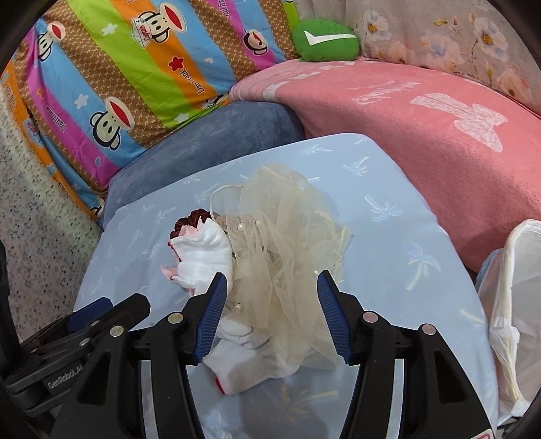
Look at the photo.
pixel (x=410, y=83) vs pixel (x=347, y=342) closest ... Pixel (x=347, y=342)
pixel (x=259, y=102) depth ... 67.6 cm
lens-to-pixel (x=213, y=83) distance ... 74.1 cm
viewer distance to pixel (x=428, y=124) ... 24.3 cm
